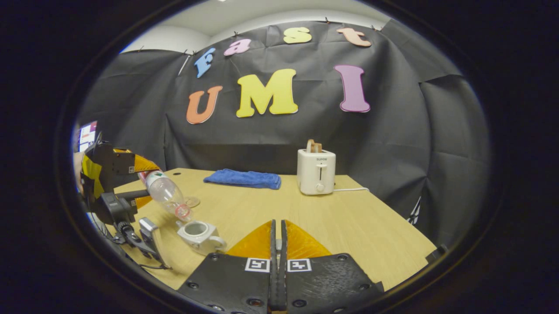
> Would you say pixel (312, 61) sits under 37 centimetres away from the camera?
no
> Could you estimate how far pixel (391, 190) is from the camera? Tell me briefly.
Around 53.2 centimetres.
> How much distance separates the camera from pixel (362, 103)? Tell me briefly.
51.0 centimetres.
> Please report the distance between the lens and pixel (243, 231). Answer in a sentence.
It's roughly 26.5 centimetres from the lens.
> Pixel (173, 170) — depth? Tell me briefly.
74.4 centimetres from the camera.
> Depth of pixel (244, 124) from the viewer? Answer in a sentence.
It's about 72.4 centimetres away.
